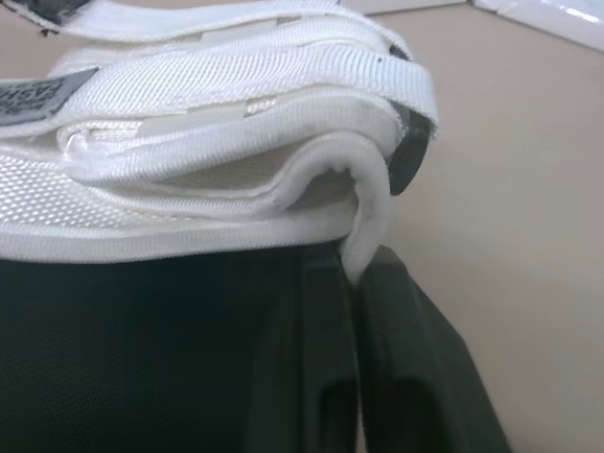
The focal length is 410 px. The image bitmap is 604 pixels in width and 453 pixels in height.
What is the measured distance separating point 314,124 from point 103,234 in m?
0.051

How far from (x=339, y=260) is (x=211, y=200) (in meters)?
0.028

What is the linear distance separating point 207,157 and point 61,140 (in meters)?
0.041

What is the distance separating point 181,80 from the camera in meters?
0.085

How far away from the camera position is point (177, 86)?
0.276 ft

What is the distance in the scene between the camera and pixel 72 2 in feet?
0.414

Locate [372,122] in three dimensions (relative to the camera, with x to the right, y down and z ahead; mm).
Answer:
(12, -17, 68)

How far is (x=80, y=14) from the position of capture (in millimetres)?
125

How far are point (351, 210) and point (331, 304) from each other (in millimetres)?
21

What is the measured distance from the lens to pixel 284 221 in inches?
3.10

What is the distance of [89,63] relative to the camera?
118 mm

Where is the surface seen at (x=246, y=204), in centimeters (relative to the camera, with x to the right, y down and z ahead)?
(-1.1, -0.4, 7.9)

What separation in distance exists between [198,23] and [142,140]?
5.6cm

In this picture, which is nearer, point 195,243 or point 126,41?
point 195,243

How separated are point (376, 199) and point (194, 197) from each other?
0.120 ft

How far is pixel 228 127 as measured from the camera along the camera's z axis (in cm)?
7.4

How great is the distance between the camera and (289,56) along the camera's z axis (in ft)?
0.266

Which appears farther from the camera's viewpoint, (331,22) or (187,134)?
(331,22)

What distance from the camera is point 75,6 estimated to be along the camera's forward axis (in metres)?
0.126

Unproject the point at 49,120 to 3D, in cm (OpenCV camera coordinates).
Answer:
(-5.6, -2.3, 9.0)
